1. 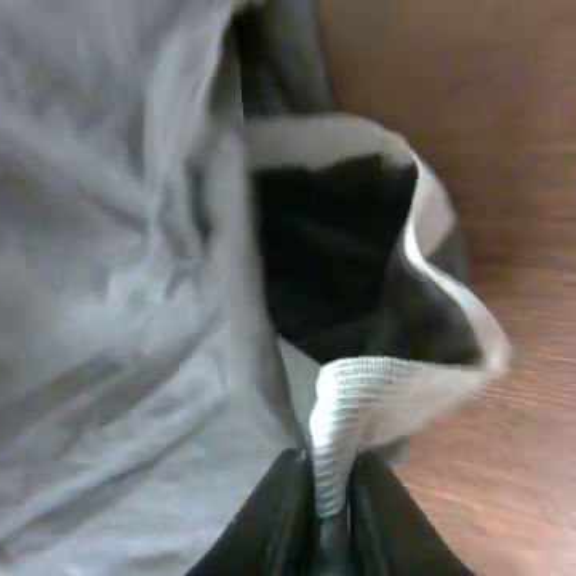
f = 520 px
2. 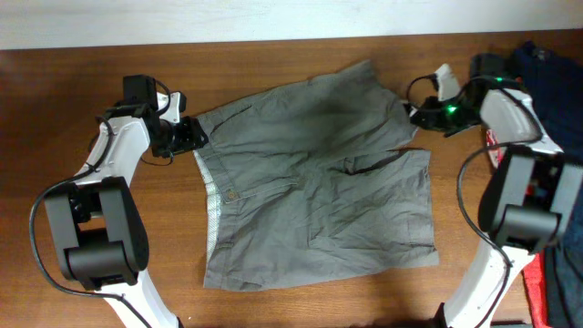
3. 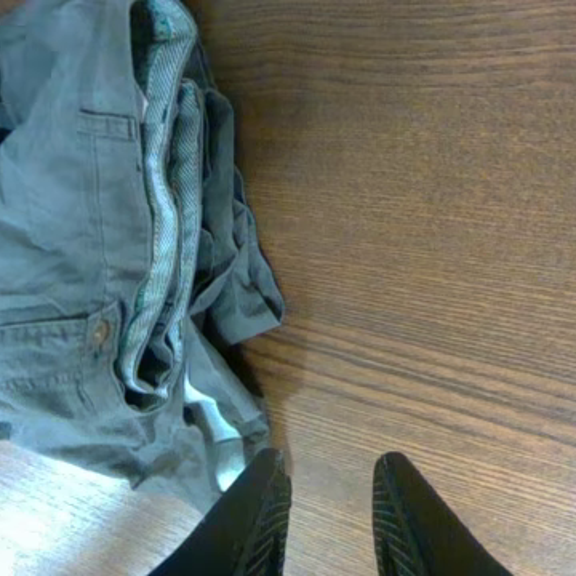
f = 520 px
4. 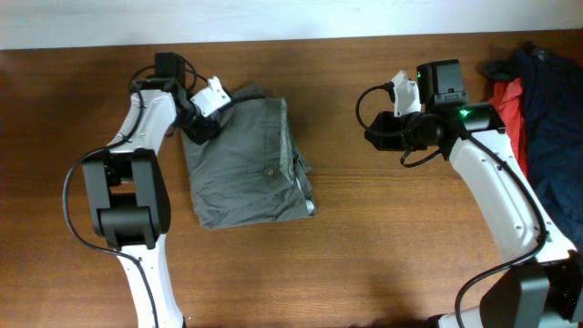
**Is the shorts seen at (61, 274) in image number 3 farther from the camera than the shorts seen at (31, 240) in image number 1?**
Yes.

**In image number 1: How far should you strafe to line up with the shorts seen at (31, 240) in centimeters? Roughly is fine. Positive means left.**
12

